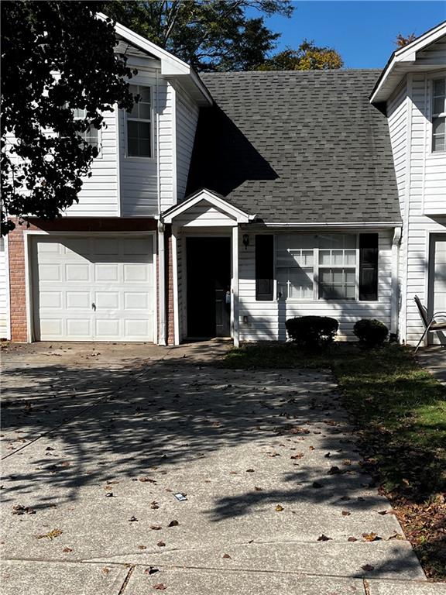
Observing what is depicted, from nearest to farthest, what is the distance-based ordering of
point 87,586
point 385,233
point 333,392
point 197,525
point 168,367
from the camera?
1. point 87,586
2. point 197,525
3. point 333,392
4. point 168,367
5. point 385,233

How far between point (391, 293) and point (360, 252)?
121 centimetres

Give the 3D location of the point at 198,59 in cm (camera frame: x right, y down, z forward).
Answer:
(-133, -1298, 3244)

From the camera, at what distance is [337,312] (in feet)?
47.1

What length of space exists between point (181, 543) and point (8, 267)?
11134 mm

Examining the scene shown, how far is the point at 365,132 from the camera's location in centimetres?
1561

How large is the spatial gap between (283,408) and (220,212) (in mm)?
5882

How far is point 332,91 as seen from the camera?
55.0ft

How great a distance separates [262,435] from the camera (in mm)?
7539

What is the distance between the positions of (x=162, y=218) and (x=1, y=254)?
4252mm

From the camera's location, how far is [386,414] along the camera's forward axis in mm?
8352

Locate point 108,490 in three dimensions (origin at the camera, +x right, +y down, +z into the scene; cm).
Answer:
(-112, 188, 579)

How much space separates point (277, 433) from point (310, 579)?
3398 mm

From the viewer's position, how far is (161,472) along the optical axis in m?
6.28

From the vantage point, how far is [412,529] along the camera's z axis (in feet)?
16.3

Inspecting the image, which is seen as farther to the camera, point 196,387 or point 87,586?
point 196,387

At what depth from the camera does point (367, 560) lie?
448 cm

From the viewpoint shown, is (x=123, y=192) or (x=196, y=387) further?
(x=123, y=192)

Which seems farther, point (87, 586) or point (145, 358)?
point (145, 358)

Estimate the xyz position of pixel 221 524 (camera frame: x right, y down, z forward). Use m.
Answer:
(-0.02, 1.94, 5.08)

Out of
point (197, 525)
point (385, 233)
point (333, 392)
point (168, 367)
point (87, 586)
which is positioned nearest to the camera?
point (87, 586)

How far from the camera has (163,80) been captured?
530 inches

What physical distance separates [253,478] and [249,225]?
28.7 ft
